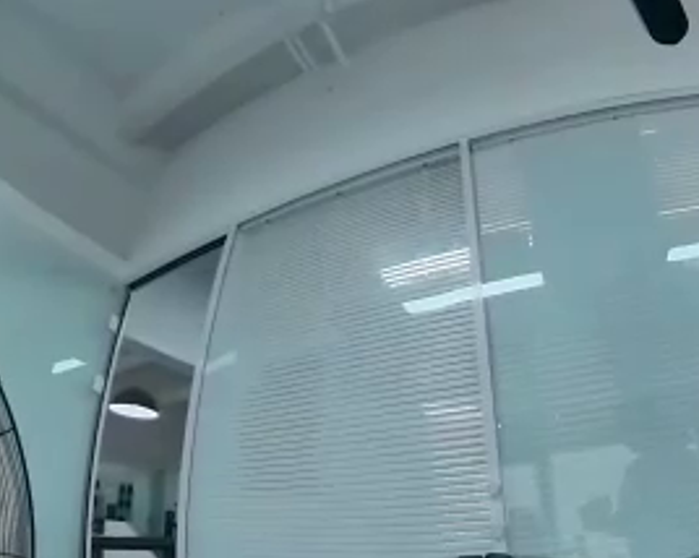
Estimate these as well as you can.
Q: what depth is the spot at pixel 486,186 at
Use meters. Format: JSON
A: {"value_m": 1.280}
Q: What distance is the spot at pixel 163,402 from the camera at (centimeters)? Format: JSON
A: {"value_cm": 242.6}
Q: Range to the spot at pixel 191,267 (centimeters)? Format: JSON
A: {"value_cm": 217.6}
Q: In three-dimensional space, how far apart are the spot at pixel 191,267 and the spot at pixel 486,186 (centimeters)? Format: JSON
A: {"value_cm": 157.3}
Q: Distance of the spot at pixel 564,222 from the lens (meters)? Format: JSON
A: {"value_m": 1.046}
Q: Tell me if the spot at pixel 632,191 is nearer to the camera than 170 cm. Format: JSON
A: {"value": true}
